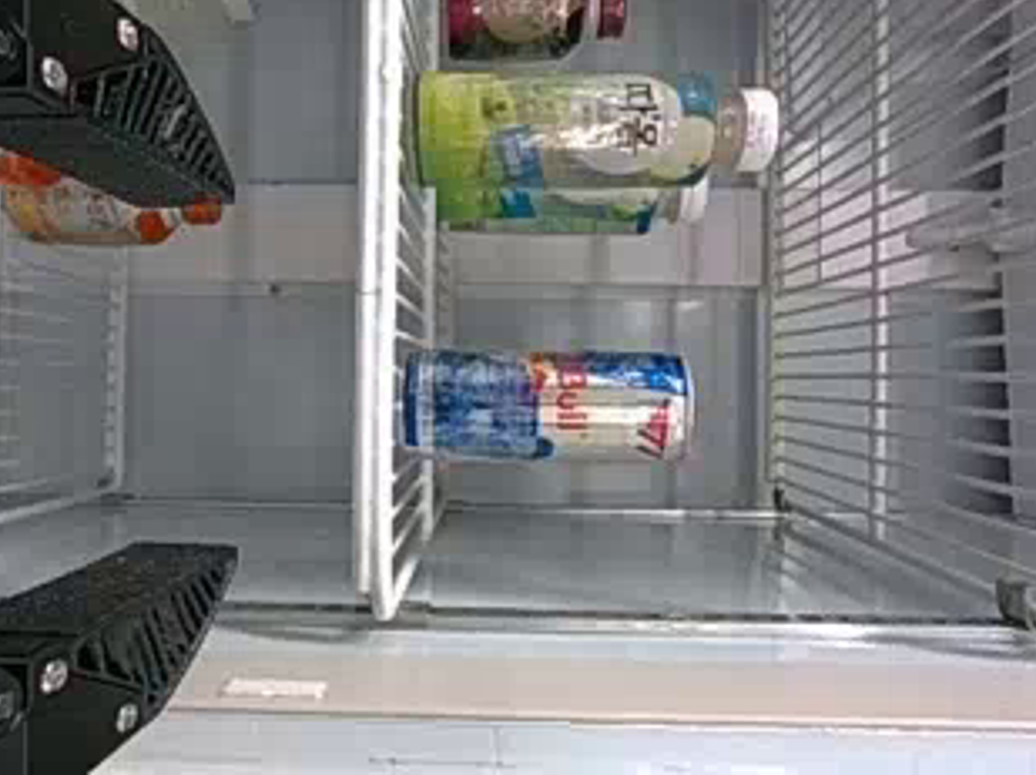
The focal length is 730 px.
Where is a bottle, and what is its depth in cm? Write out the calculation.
Pixel: (65, 213)
Opposite edges: (11, 213), (219, 213)
Size in the image = 219 - 11 = 208 px
Actual size ≈ 13.1 cm
Distance from the camera = focal length * actual size / size in the image = 730 * 13.1 / 208 = 46.0 cm
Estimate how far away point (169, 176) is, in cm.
15.6
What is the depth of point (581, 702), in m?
0.243
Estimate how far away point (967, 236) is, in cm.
56.5
